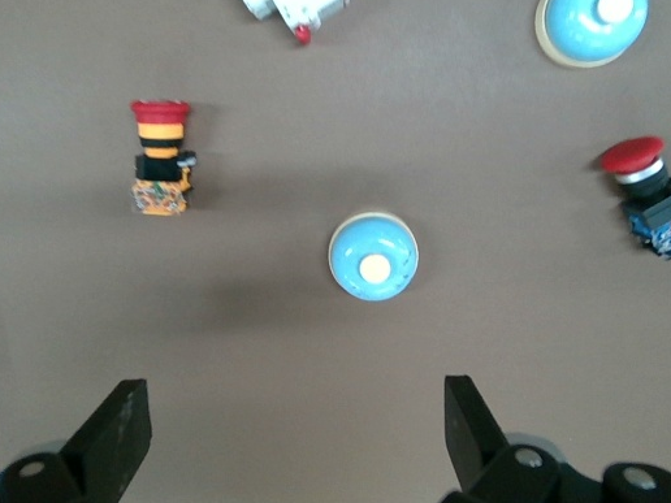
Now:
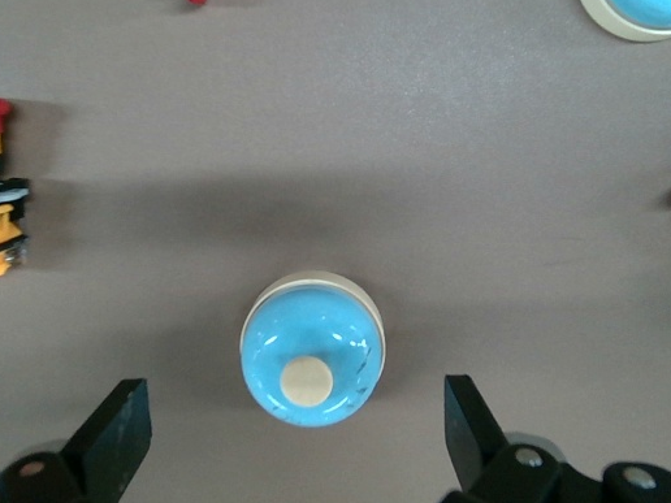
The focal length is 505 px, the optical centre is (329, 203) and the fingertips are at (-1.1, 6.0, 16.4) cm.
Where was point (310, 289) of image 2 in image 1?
[373, 218]
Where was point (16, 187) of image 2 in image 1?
[191, 156]
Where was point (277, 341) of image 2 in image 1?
[356, 247]
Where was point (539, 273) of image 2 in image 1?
[511, 211]
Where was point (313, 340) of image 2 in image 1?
[377, 246]
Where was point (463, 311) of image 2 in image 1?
[464, 234]
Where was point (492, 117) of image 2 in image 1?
[484, 114]
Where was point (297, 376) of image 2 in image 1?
[369, 265]
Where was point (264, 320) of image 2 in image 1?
[348, 235]
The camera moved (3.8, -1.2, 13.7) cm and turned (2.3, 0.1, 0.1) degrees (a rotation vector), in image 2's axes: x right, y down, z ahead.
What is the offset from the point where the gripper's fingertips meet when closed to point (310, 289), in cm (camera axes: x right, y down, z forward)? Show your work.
In image 1: (373, 218)
Lens distortion: small
Without the rotation = (373, 218) rotated by (-2.3, -0.1, -0.1) degrees = (372, 238)
Disparity in x = 372 - 310 = 62 px
Pixels from centre = 372 - 329 = 43 px
Depth = (focal length · move right - pixels from centre · move ahead) / disparity = (505 · 3.8 - 43 · 13.7) / 62 = (1919 - 589.1) / 62 = 1329.9 / 62 = 21.5 cm
Right of the camera = (x - centre x) · depth / focal length = (310 - 329) · 21.5 / 505 = -0.8 cm
Down from the camera = (y - centre y) · depth / focal length = (289 - 203) · 21.5 / 505 = 3.7 cm
From the fingertips = (right, down, depth) - fingertips = (-0.8, 3.7, 21.5) - (-1.1, 6.0, 16.4) = (0.3, -2.3, 5.1) cm
Between the fingers? no
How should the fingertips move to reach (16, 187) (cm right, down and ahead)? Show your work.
In image 1: (191, 156)
Lens distortion: small
Without the rotation = (191, 156) rotated by (-2.3, -0.1, -0.1) degrees = (190, 177)
Disparity in x = 190 - 16 = 174 px
Pixels from centre = 190 - 329 = -139 px
Depth = (focal length · move right - pixels from centre · move ahead) / disparity = (505 · 3.8 - (-139) · 13.7) / 174 = (1919 - (-1904.3)) / 174 = 3823.3 / 174 = 22.0 cm
Right of the camera ≈ -13.8 cm
Down from the camera ≈ -0.7 cm
From the fingertips = (right, down, depth) - fingertips = (-13.8, -0.7, 22.0) - (-1.1, 6.0, 16.4) = (-12.7, -6.7, 5.6) cm
Between the fingers? no
